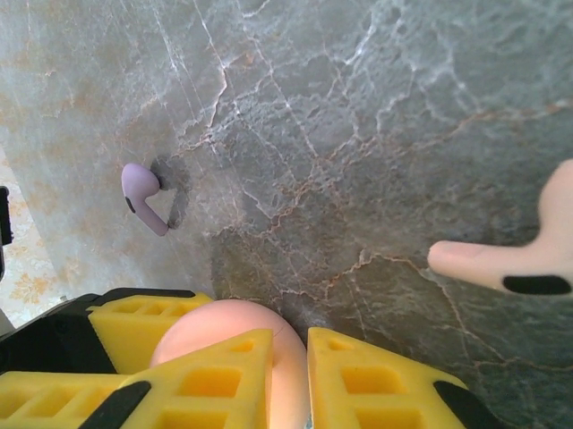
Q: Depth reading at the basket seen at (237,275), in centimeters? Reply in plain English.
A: No basket in view, so I can't say.
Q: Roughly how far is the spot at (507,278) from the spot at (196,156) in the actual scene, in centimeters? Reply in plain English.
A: The spot at (196,156) lies at a distance from the spot at (507,278) of about 9.6 cm.
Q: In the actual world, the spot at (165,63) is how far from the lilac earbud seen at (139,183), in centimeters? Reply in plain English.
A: The straight-line distance between the spot at (165,63) and the lilac earbud seen at (139,183) is 4.8 cm.
